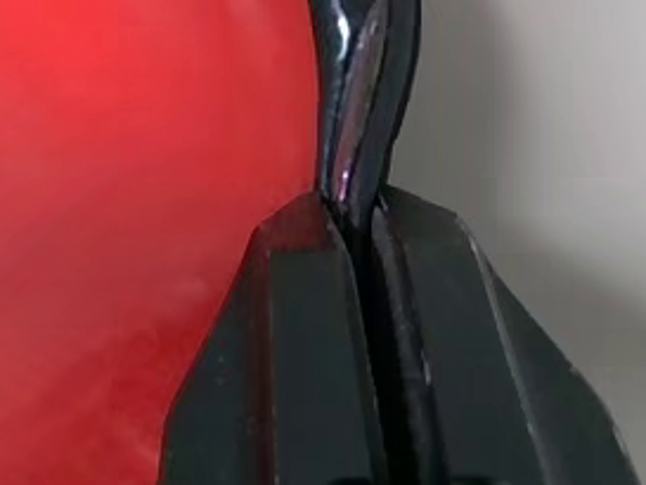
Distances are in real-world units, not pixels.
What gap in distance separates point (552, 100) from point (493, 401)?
63 mm

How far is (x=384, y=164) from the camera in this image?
0.091 m

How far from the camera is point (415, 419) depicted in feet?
0.225

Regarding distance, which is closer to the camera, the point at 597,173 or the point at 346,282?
the point at 346,282

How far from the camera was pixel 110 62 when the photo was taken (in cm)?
10.7

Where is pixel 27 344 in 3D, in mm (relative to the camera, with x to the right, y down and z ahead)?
(-33, 11, 105)

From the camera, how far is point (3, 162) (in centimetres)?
10.8

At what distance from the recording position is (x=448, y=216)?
0.085 m

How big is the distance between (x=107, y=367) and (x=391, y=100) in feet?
0.140

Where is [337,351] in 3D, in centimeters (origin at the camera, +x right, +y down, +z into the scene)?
(0.1, 0.8, 7.0)

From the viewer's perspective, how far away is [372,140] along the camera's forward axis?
0.093m

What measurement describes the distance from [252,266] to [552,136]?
5.5cm

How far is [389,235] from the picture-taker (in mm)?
82

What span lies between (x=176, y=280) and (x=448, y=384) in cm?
4.4

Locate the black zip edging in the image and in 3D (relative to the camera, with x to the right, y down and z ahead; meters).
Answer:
(346, 24), at (0.003, -0.024, 0.100)

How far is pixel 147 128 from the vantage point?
0.106 m
